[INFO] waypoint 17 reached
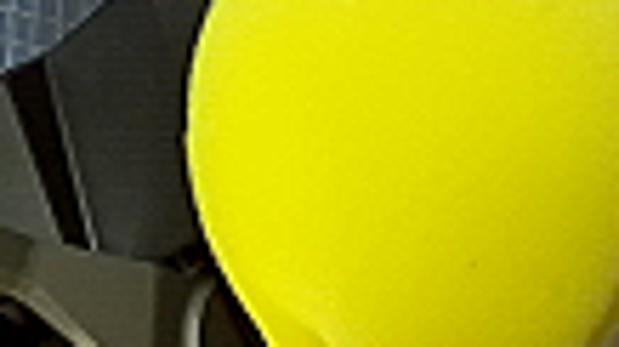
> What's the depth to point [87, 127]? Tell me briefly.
46.9 cm.
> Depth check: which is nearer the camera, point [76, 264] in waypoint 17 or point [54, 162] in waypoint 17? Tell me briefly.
Point [76, 264] in waypoint 17, by the look of it.
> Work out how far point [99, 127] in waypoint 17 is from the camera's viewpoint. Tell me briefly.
Point [99, 127] in waypoint 17 sits about 46.2 cm away.
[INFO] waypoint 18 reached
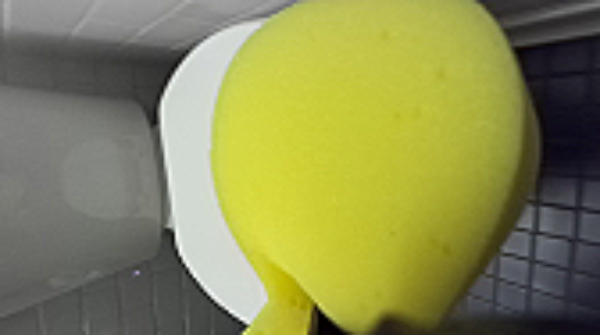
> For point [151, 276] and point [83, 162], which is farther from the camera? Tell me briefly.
The more distant is point [151, 276].
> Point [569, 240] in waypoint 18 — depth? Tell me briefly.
Roughly 50.1 cm.
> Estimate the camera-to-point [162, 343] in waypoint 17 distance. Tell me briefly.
28.9 cm.
